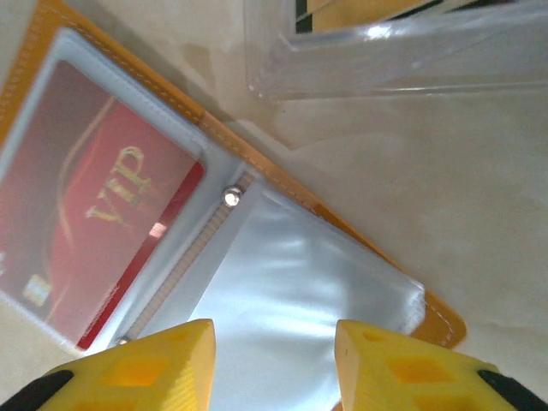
Input: Please identify which of the red card located at (96, 186) and the card holder located at (67, 53) is closest to the gripper fingertips.
Output: red card
